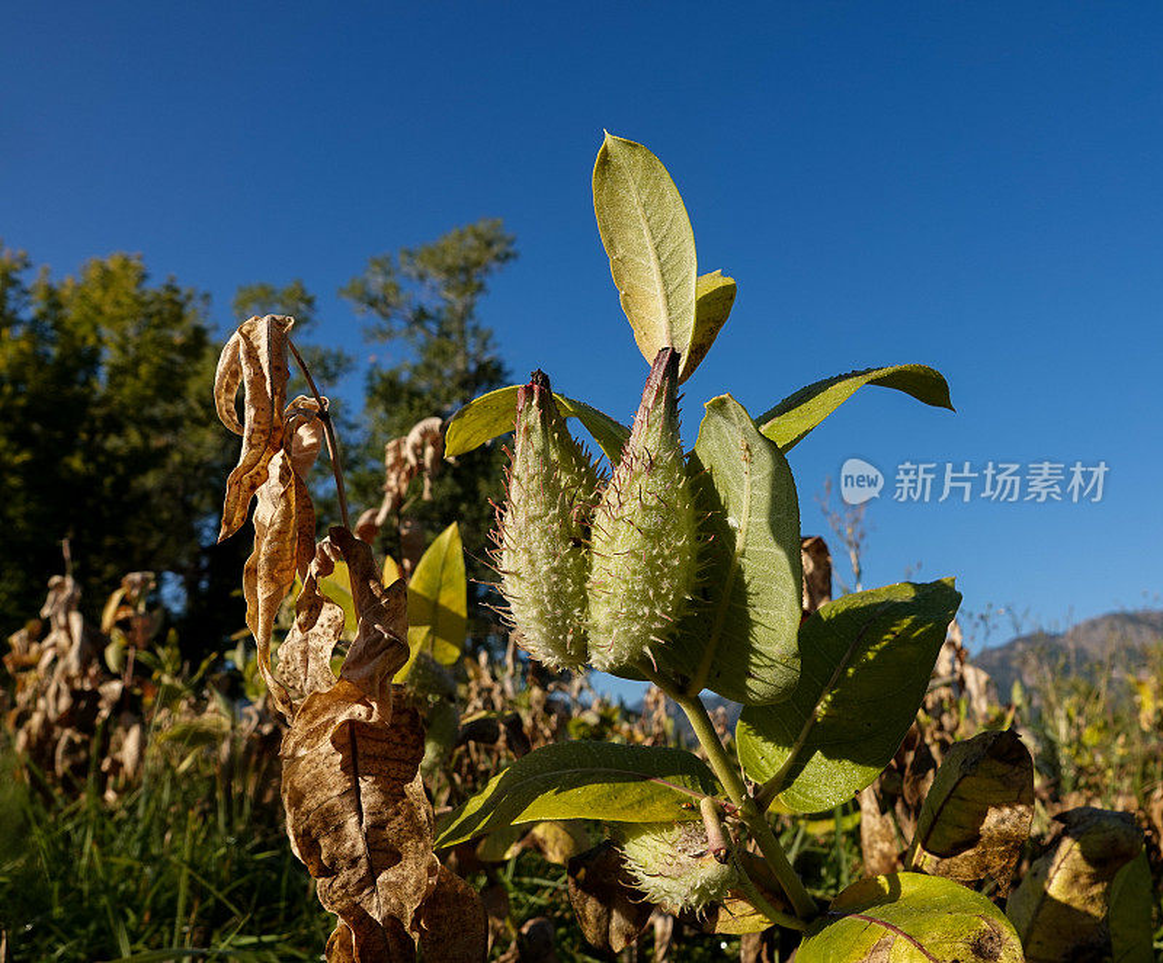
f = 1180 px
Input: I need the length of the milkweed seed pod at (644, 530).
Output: 9.6cm
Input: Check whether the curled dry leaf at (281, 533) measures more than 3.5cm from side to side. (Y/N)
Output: N
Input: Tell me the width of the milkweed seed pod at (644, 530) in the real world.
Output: 3.0cm
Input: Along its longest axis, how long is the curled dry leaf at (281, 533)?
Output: 10.6cm
